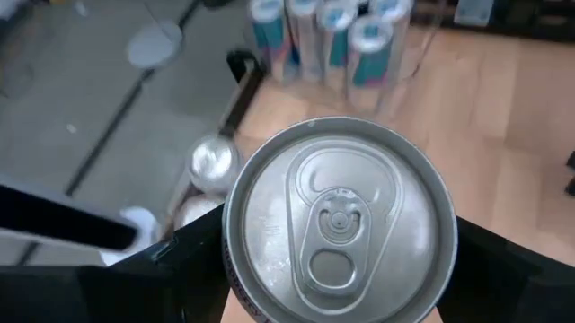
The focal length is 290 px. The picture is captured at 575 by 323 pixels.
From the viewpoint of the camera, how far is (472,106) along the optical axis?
16.90 inches

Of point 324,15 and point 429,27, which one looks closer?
point 324,15

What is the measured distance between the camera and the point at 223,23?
1890mm

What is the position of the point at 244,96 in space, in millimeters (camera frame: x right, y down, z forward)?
(-77, -118, 499)

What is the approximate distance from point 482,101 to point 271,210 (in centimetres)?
46.7

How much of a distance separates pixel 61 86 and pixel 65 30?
1.891 feet

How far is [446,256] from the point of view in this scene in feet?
0.25

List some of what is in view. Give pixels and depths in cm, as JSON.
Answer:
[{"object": "silver-topped soda can", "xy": [340, 220], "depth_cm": 7.9}]

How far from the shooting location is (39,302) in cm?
3.6

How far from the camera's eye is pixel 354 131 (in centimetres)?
8.8

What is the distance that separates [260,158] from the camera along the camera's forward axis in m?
0.09

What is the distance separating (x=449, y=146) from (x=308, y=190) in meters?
0.40

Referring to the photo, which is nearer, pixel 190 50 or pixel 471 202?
pixel 471 202

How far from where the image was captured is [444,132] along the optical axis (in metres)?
0.42

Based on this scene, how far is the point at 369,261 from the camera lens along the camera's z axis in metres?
0.07

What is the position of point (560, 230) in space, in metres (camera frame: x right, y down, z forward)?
(0.321, 0.078, 0.342)

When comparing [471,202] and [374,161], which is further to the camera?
[471,202]

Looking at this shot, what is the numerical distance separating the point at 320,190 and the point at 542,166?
43.5cm
